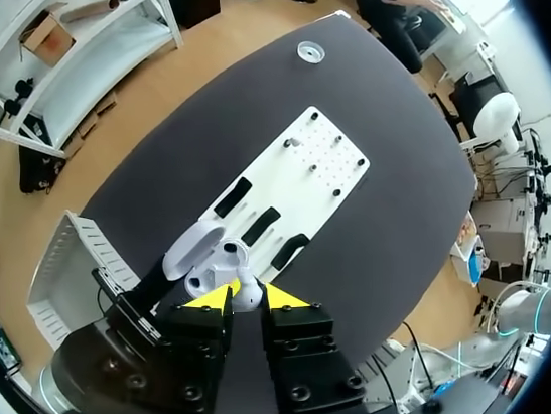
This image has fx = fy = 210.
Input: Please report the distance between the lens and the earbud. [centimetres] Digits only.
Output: 10.2
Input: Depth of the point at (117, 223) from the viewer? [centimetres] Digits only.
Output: 31.2
